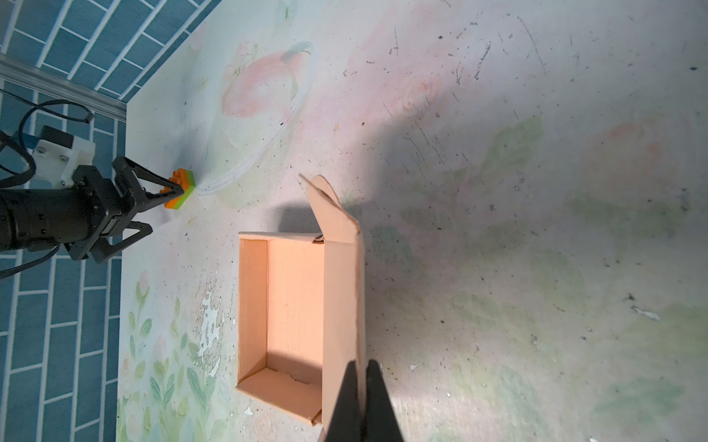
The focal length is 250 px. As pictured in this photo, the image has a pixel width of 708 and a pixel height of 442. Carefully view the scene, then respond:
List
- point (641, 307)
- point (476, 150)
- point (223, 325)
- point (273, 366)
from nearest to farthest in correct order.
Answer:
point (641, 307) < point (476, 150) < point (273, 366) < point (223, 325)

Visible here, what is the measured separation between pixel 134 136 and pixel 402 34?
2.088ft

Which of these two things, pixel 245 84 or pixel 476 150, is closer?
pixel 476 150

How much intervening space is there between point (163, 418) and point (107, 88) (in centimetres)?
67.0

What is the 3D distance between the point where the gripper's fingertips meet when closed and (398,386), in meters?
0.145

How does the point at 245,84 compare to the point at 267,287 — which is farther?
the point at 245,84

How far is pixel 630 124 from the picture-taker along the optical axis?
0.155 meters

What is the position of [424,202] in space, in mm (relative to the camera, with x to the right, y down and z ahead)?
(55, -23, 216)

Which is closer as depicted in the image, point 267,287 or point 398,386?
point 398,386

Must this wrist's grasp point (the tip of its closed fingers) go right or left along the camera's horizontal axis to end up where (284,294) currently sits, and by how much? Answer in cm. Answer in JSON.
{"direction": "left", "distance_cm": 8.1}

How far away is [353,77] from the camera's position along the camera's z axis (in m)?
0.266

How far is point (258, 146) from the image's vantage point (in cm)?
33.6

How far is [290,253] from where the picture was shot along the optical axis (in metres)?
0.272

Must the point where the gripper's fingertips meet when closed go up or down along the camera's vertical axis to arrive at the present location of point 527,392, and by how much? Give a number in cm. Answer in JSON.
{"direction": "down", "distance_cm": 5.2}

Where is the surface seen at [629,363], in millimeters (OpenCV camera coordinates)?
(159, 73, 147)

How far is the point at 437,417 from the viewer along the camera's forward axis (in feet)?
0.646

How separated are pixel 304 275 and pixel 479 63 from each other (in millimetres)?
237

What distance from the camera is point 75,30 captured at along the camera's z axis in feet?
1.478

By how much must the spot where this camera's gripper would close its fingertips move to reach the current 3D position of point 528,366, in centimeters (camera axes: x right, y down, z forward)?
(11.6, 3.6, 7.6)

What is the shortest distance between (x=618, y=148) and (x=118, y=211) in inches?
18.20

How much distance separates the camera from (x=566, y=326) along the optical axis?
162 mm

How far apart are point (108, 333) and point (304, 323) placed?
0.585 m

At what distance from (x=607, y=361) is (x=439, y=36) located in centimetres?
25.8

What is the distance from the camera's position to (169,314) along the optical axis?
16.51 inches

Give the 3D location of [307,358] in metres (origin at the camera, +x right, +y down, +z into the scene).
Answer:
(-0.054, 0.122, 0.257)

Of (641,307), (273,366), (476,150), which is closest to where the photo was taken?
(641,307)

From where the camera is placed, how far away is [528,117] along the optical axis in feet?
0.598
